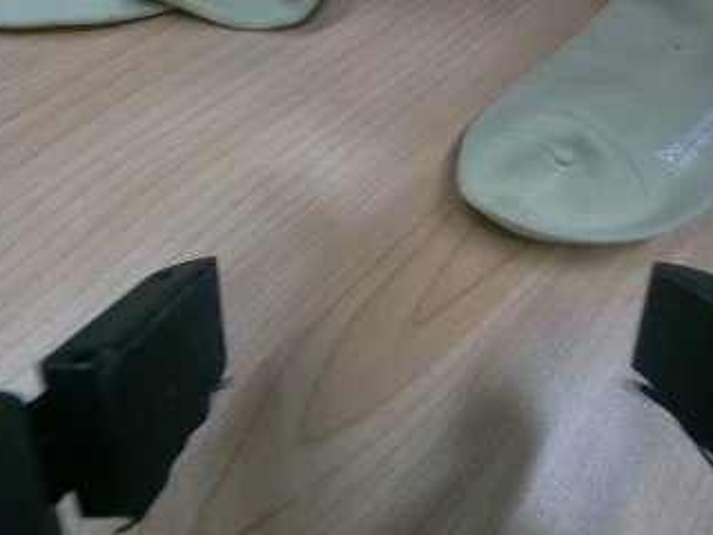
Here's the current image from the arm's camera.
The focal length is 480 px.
I need to know: is the surface at (705, 161) over 3 in from the camera? Return a boolean. True
Estimate how far from the lens the surface at (437, 174) is. A rough figure will do. 6 in.
distance camera the surface at (297, 244)
A rough figure will do. 5 in.
The surface at (54, 177) farther than the surface at (689, 502) by? A rough figure will do. 1 in.
So how far is the surface at (689, 502) from the surface at (284, 275)? A rough figure will do. 4 in.
How far off is the surface at (705, 161) from the surface at (54, 177)? A rough figure will do. 8 in.
